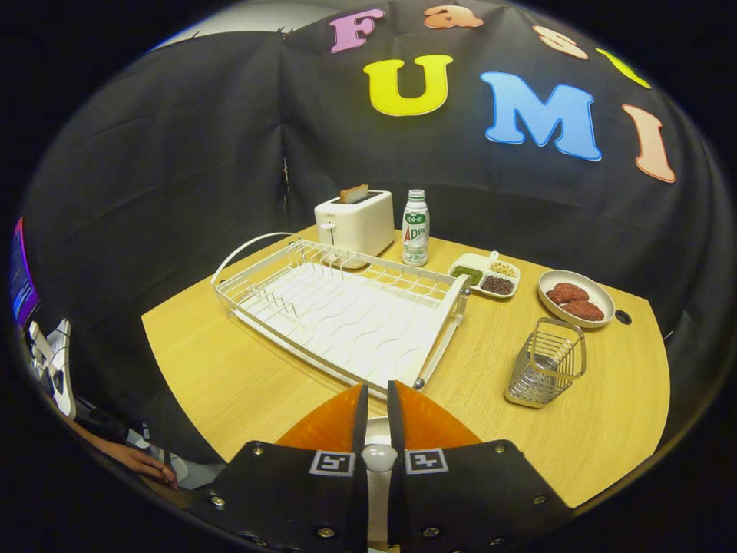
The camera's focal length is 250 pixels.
Need depth of the white bottle at column 415, row 228 from the camera. [inches] Return JSON.
=> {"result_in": 21.1}
Need depth of the wooden table at column 244, row 376 from the camera. [inches] Return JSON.
=> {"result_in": 12.3}
Need depth of the white toaster at column 355, row 221 from the camera. [inches] Return JSON.
=> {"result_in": 20.1}
Need depth of the shallow bowl at column 576, row 299 from the camera. [inches] Return JSON.
=> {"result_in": 15.6}
Need depth of the spot at column 247, row 306 from the camera. [inches] Return JSON.
=> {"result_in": 17.8}
Need depth of the spot at column 500, row 134 from the camera. [inches] Return JSON.
=> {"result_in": 20.1}
